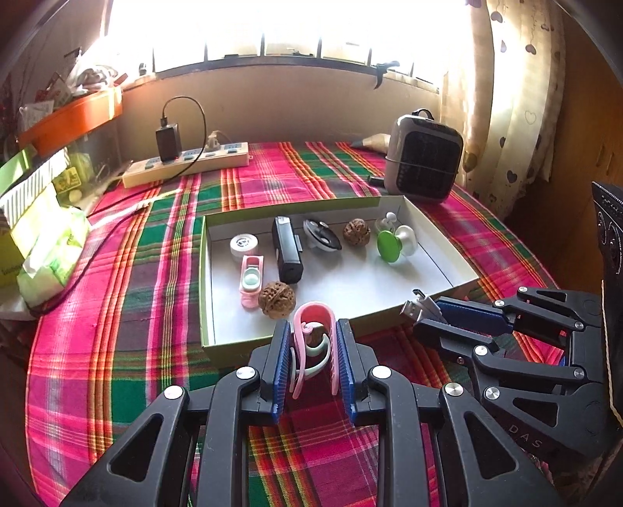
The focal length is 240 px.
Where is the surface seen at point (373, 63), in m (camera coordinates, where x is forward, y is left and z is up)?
(0.457, -0.165, 0.538)

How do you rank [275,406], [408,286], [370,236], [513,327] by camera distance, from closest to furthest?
[275,406] < [513,327] < [408,286] < [370,236]

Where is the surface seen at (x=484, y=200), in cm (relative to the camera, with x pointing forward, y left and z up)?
(76.4, -70.2, 26.3)

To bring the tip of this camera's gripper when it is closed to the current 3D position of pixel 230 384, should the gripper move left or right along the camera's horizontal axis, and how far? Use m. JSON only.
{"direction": "left", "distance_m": 0.027}

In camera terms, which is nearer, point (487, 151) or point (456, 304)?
point (456, 304)

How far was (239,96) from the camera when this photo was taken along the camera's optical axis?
1.492 feet

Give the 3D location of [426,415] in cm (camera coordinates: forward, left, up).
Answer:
(6.2, -3.9, -5.0)

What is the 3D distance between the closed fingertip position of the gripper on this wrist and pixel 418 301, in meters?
0.069

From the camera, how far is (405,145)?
0.286 m

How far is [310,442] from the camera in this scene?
123 millimetres

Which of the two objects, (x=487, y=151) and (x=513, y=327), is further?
(x=487, y=151)

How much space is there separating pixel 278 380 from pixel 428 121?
1.176 feet

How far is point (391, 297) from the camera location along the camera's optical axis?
211mm

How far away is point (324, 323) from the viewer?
0.123 m

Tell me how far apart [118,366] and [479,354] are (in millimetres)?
250

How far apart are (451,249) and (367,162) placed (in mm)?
312

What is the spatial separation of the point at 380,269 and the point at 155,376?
225 millimetres

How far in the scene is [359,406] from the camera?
0.217 ft

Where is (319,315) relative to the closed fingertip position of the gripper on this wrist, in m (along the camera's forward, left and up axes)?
(-0.008, -0.004, 0.009)

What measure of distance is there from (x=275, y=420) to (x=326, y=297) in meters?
0.144

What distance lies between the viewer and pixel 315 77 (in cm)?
46.0

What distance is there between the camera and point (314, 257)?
23.8cm

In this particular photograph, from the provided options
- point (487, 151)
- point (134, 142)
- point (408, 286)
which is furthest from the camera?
point (487, 151)

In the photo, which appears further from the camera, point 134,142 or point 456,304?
point 134,142

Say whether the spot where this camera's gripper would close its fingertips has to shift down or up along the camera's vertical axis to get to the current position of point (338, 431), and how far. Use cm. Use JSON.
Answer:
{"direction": "down", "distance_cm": 7.4}

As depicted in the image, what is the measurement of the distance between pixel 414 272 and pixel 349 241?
0.251 ft

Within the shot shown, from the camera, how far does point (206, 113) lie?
45.8 cm
